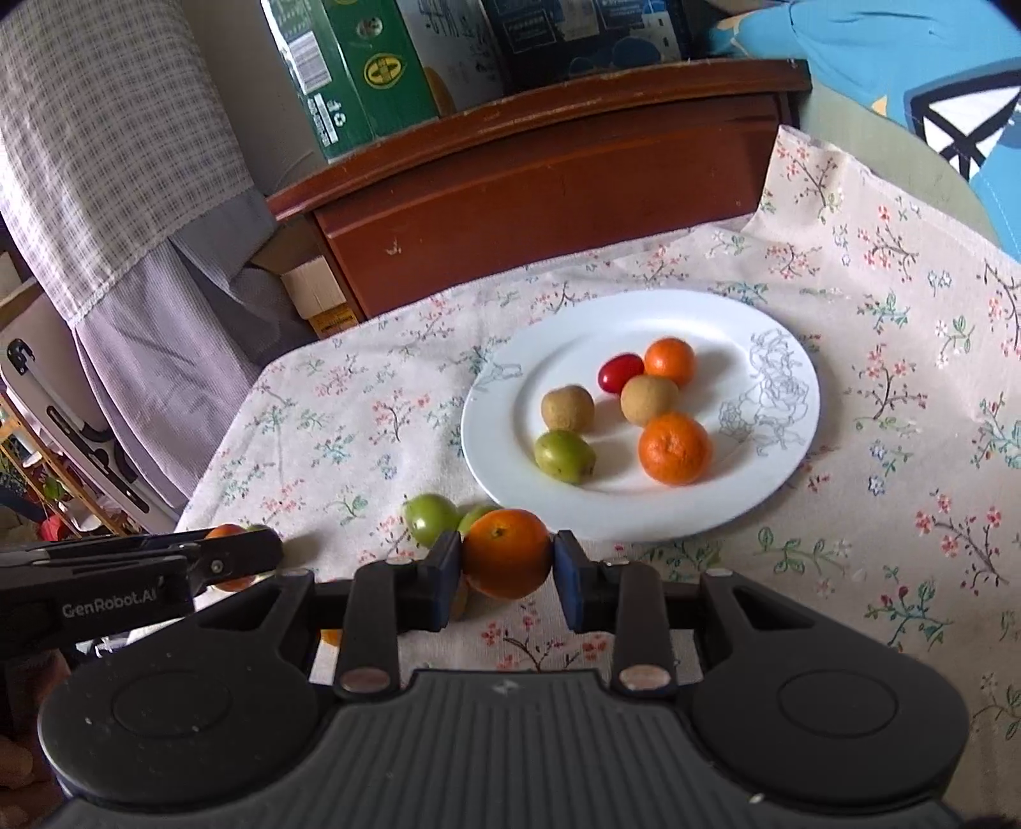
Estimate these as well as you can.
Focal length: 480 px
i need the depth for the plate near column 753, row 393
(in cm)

23.5 centimeters.

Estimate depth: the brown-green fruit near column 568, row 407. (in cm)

24.2 centimeters.

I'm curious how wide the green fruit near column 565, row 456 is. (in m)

0.031 meters.

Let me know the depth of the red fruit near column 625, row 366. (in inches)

10.3 inches.

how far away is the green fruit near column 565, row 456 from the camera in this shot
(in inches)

8.8 inches.

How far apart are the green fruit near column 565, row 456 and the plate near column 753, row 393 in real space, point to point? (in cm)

11.3 centimeters.

